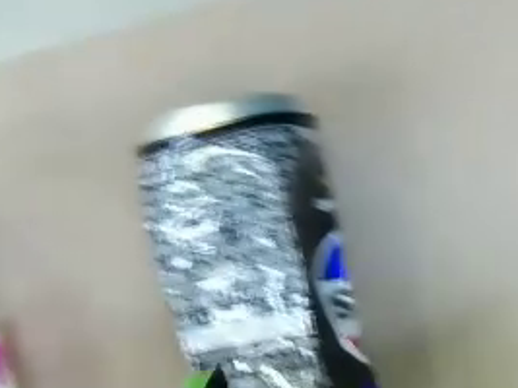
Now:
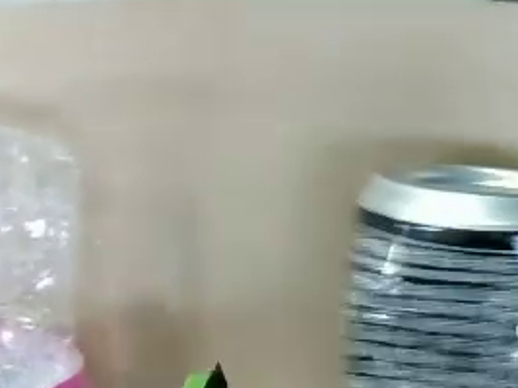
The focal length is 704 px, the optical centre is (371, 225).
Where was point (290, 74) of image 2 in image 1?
[115, 87]
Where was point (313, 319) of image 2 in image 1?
hidden
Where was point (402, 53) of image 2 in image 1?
[191, 49]
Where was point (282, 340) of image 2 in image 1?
[152, 291]
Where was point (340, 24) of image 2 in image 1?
[143, 41]
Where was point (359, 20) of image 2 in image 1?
[156, 35]
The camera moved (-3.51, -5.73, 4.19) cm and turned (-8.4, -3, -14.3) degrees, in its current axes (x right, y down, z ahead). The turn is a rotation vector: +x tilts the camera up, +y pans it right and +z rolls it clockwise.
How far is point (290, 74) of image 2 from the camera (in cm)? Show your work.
Match in image 1: (115, 87)
Lens distortion: too large to triangulate
Depth: about 16.9 cm
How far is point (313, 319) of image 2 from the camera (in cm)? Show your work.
Match in image 1: hidden, so can't triangulate
Depth: about 17.9 cm
